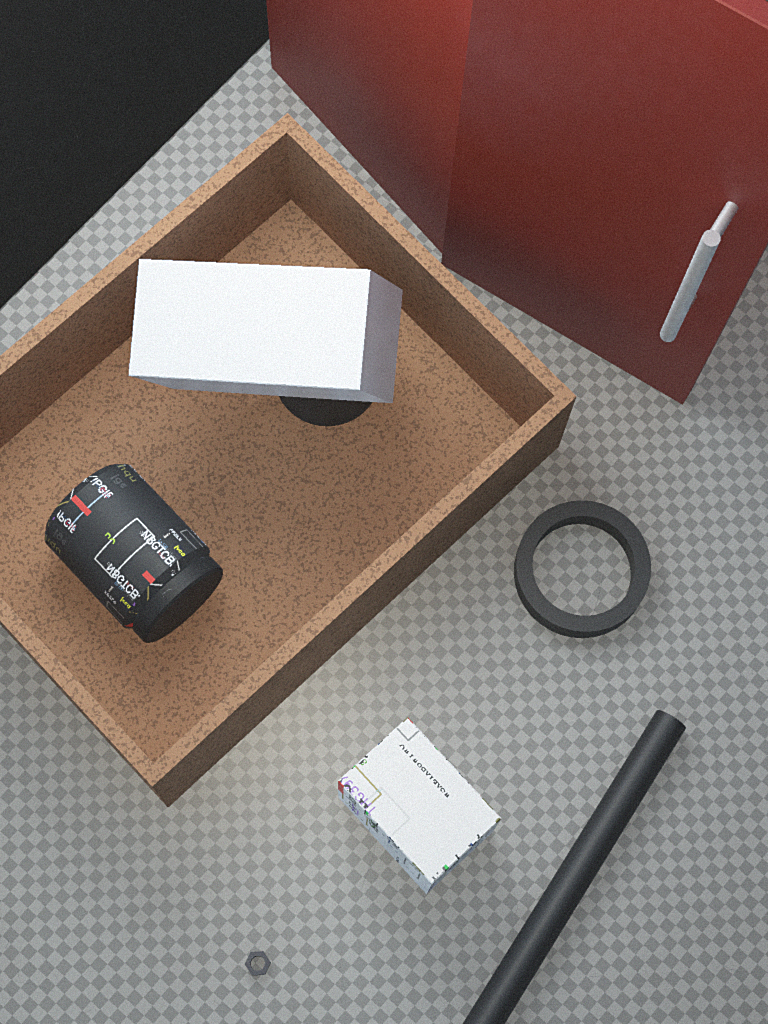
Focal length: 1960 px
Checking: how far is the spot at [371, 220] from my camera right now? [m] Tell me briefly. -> Approximately 1.42m.
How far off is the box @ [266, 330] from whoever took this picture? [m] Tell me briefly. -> About 1.31m from the camera.
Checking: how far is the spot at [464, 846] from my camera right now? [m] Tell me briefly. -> Approximately 1.32m.
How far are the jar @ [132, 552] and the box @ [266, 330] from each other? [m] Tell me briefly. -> Roughly 0.19m.
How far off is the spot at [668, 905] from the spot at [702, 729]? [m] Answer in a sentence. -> It comes to 0.13m.
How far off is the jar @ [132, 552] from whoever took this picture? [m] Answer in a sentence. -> I'd estimate 1.38m.
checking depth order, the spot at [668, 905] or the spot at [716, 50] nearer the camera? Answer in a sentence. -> I'd say the spot at [716, 50].
